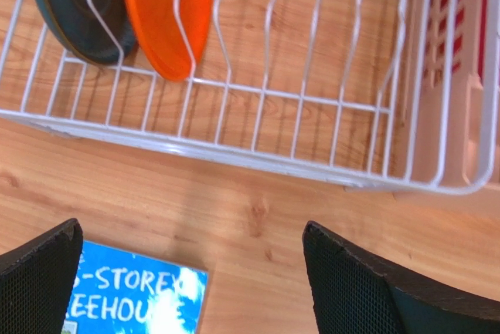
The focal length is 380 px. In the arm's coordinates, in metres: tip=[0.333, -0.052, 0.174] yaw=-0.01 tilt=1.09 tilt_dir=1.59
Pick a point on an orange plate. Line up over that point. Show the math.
Orange plate: pixel (157, 41)
Going straight down, the gripper lands at: (201, 249)
Gap right in the image ~ -0.026 m
Gap up in the image ~ 0.129 m
Image right, in the arm's axes = (cos(yaw), sin(yaw)) = (cos(-0.01), sin(-0.01)) = (1.000, -0.010)
Image up, in the arm's axes = (-sin(yaw), cos(yaw)) = (0.010, 1.000)
Move = gap right * image right + gap up * image up = -0.026 * (1.000, -0.010) + 0.129 * (0.010, 1.000) = (-0.025, 0.129) m
Goal = tip + move = (0.333, -0.052) + (-0.025, 0.129) = (0.308, 0.077) m
Length of the move = sqrt((-0.025)**2 + 0.129**2) = 0.131 m
Lined up before the move (within 0.02 m)? 0.131 >= 0.02, so no
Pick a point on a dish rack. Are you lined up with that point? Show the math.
Dish rack: pixel (327, 90)
Going straight down, the gripper lands at: (201, 249)
Gap right in the image ~ 0.109 m
Gap up in the image ~ 0.136 m
Image right, in the arm's axes = (cos(yaw), sin(yaw)) = (cos(-0.01), sin(-0.01)) = (1.000, -0.010)
Image up, in the arm's axes = (-sin(yaw), cos(yaw)) = (0.010, 1.000)
Move = gap right * image right + gap up * image up = 0.109 * (1.000, -0.010) + 0.136 * (0.010, 1.000) = (0.110, 0.135) m
Goal = tip + move = (0.333, -0.052) + (0.110, 0.135) = (0.443, 0.083) m
Length of the move = sqrt(0.110**2 + 0.135**2) = 0.174 m
Lined up (within 0.02 m)? 0.174 >= 0.02, so no
